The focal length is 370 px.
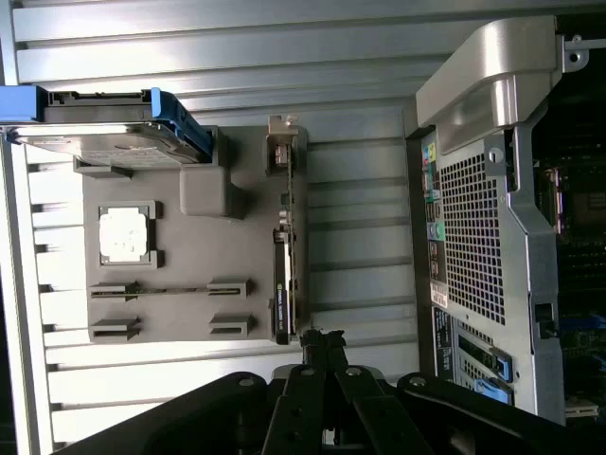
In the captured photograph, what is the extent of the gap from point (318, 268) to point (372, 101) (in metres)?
0.173

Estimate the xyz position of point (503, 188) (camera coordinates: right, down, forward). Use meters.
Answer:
(0.120, -0.026, 0.221)

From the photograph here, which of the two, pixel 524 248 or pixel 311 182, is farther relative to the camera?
pixel 311 182

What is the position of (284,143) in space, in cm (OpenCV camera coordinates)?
(-1.3, -6.6, 27.7)

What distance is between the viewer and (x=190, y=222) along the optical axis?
361 mm

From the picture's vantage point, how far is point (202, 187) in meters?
0.222

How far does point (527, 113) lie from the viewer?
20.4 centimetres

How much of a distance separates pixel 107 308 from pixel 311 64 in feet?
1.020

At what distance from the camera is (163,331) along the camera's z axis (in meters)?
0.362

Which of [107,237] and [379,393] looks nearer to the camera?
[379,393]

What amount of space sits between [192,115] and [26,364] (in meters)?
0.300

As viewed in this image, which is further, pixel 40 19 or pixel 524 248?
pixel 40 19

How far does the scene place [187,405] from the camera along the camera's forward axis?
0.291 feet

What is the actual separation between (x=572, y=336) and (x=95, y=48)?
545 mm

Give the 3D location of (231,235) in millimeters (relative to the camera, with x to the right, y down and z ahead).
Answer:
(-68, 3, 363)

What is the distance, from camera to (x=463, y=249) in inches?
11.08

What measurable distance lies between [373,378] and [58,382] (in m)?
0.392

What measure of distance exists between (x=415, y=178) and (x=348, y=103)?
9.8 centimetres

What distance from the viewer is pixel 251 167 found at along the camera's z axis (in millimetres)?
361

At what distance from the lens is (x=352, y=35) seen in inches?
14.35

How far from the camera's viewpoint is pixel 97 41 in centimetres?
36.4

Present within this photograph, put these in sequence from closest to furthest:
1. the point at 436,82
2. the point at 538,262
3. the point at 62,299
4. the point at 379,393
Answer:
the point at 379,393, the point at 538,262, the point at 436,82, the point at 62,299

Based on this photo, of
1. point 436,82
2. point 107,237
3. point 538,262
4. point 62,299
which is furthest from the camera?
point 62,299
